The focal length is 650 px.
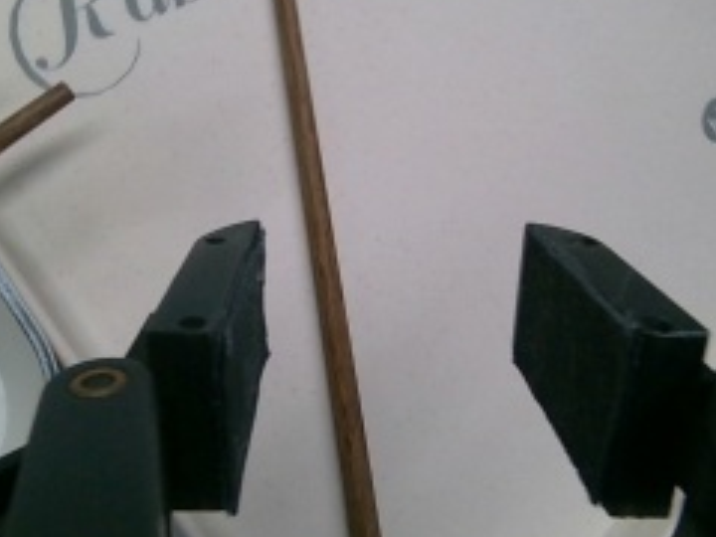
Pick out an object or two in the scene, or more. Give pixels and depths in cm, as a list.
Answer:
- tray [529,88]: 22.3 cm
- chopstick [323,267]: 17.1 cm

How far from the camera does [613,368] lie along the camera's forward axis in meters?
0.079

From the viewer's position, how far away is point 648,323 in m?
0.078

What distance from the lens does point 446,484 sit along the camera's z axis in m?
0.183

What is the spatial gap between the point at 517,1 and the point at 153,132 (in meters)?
0.140

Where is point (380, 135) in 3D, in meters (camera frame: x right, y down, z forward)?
(0.006, -0.039, 0.189)

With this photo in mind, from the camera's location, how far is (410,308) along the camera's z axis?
0.185 meters

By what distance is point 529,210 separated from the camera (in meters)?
0.215

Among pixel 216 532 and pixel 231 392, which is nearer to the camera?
pixel 231 392

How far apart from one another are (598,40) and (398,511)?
7.26 inches

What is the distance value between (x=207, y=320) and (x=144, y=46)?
0.350ft

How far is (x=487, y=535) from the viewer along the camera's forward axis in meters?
0.188

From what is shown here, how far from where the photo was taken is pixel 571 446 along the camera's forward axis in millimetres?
89

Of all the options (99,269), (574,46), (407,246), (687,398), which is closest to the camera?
(687,398)

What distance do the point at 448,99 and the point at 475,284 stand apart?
2.30 inches

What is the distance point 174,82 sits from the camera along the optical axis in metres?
0.159

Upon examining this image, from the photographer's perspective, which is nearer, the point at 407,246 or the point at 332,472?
the point at 332,472

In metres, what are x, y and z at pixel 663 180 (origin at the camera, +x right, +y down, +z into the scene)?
(0.117, -0.034, 0.253)
